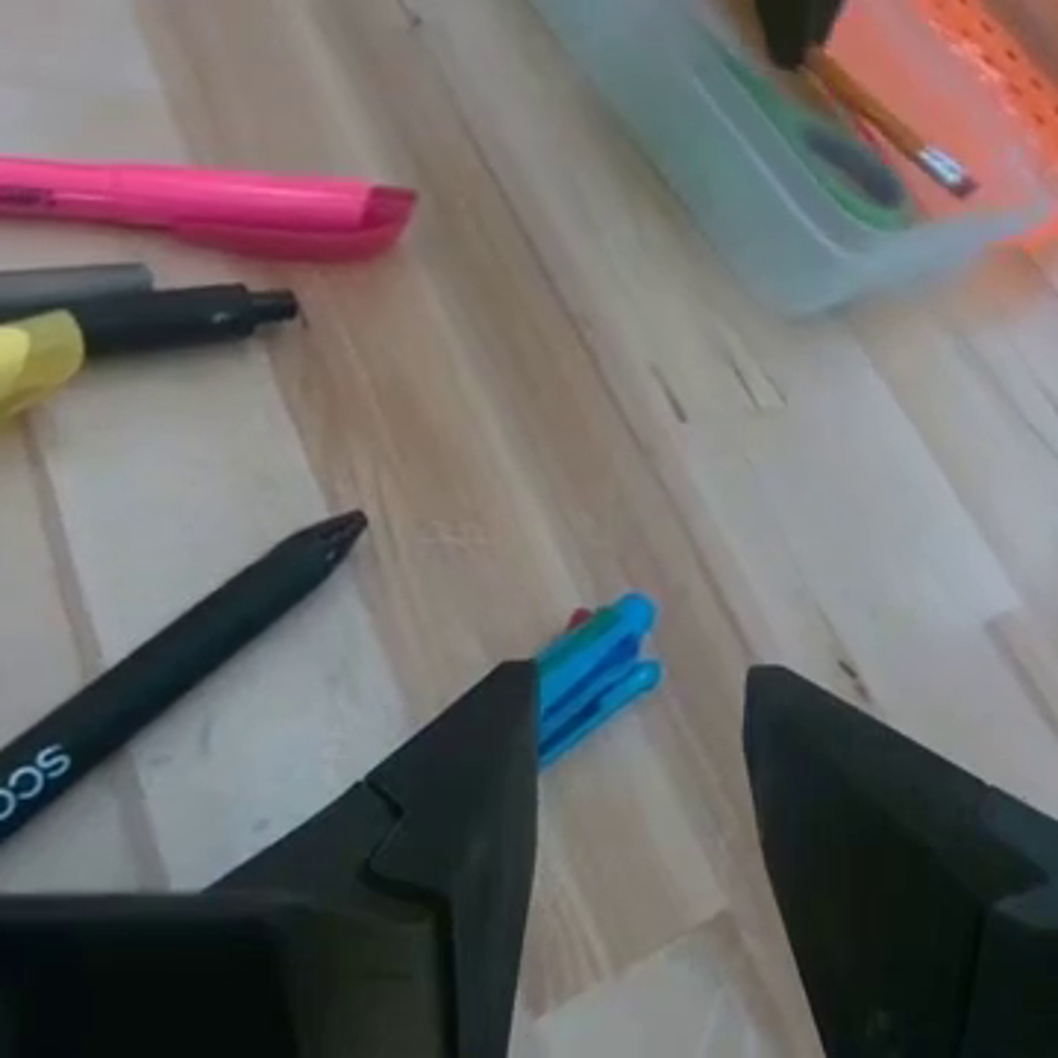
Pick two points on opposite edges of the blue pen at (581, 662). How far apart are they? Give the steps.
Real size ≈ 1.8 cm
Endpoints: (561, 635), (619, 712)
Size in pixels = √((619 - 561)² + (712 - 635)²) = 96 px
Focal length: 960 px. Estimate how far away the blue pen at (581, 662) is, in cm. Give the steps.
Distance from the camera = focal length × real size / size in pixels = 960 × 1.8 / 96 = 18.0 cm
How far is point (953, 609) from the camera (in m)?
0.24
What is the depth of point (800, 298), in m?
0.27
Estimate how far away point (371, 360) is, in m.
0.20
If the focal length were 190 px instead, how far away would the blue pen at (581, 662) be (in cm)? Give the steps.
Distance from the camera = focal length × real size / size in pixels = 190 × 1.8 / 96 = 3.6 cm
